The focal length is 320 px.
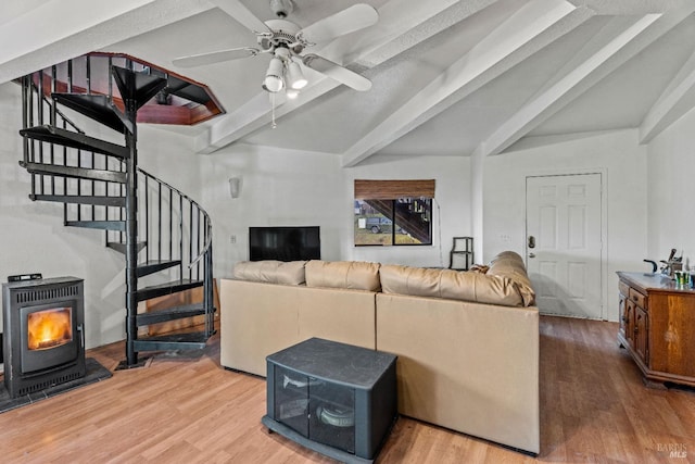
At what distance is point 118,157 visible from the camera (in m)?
2.91

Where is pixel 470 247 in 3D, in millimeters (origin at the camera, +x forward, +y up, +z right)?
(5281, -249, 2016)

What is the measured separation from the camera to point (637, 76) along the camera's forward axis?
9.94 feet

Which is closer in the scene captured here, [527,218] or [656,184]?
[656,184]

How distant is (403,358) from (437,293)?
0.47 metres

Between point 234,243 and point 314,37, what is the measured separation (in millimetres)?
3459

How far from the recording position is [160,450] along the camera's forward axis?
6.03ft

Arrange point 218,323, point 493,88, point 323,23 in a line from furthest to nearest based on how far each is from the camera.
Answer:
point 218,323 → point 493,88 → point 323,23

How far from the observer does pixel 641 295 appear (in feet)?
8.64

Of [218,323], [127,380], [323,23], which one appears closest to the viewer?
[323,23]

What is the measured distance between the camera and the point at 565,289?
4395mm

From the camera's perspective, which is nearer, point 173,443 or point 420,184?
point 173,443

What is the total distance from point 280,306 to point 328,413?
944 mm

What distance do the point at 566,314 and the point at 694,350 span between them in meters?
2.08

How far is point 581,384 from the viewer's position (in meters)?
2.57

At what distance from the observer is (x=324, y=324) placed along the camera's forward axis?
2.34 metres

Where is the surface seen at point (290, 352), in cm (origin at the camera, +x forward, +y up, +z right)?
(201, -75, -36)

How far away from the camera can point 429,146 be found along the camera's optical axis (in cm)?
495

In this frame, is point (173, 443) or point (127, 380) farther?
point (127, 380)

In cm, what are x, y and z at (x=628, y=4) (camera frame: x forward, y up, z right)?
(190, 134, 165)

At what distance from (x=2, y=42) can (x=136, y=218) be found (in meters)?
1.46

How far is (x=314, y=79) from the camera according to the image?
10.2ft

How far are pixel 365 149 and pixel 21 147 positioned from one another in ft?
12.2
